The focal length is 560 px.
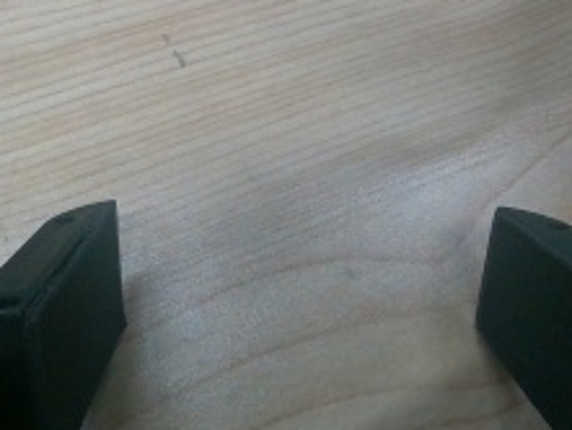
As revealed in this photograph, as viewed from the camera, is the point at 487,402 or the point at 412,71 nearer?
the point at 487,402

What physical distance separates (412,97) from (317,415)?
0.255 ft

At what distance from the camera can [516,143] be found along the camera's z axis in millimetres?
132

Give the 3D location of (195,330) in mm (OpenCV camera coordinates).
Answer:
(-17, 22, 106)

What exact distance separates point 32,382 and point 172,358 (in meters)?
0.042

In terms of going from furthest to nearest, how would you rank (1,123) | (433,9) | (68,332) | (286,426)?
(433,9)
(1,123)
(286,426)
(68,332)

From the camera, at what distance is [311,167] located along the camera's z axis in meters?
0.125

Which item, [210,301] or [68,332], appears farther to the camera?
[210,301]

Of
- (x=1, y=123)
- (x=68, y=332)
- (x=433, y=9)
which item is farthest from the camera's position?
(x=433, y=9)

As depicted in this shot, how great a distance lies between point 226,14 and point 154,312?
0.268 feet

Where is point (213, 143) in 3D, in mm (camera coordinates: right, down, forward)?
(-16, -16, 126)

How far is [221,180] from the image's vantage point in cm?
12.2

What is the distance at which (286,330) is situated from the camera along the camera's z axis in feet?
0.350

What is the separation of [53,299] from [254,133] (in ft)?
0.235

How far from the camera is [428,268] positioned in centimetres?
11.5

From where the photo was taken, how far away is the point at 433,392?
0.103 m

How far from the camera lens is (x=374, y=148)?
0.422 feet

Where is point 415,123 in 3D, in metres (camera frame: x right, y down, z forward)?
(0.030, -0.021, 0.133)

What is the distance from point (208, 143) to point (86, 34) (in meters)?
0.046

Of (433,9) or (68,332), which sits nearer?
(68,332)

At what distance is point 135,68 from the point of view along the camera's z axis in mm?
135

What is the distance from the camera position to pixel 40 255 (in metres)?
0.073

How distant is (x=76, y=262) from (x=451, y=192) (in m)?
0.082
